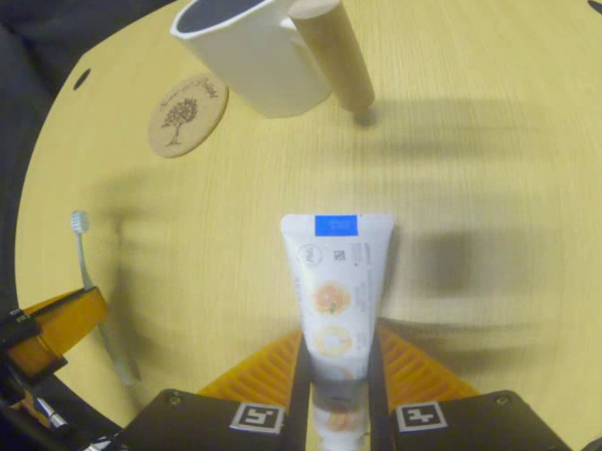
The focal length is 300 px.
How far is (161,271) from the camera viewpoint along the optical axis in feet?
0.626

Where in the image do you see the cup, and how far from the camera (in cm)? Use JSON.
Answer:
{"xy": [252, 46], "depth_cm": 10.6}

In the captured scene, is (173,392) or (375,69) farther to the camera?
(375,69)

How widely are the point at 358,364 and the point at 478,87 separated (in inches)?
7.50

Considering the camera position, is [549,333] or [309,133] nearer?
[549,333]

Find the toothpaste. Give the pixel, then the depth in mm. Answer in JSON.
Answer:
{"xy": [335, 280], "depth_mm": 115}

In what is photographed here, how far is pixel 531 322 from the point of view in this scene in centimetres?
10.6

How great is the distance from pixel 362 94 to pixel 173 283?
0.580 feet

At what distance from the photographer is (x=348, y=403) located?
0.367ft

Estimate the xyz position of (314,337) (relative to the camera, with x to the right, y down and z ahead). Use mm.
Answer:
(5, 56, 118)

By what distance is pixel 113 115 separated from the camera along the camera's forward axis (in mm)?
263

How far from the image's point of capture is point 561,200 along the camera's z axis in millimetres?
109

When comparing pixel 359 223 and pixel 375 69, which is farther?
pixel 375 69

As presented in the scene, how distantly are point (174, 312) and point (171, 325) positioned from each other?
0.013 metres

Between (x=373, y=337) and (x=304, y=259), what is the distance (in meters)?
0.055

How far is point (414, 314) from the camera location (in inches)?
5.10

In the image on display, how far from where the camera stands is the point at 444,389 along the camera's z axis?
0.077 metres

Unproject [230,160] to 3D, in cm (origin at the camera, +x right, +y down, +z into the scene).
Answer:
(-4.8, -4.8, 18.4)

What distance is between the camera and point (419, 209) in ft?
0.448
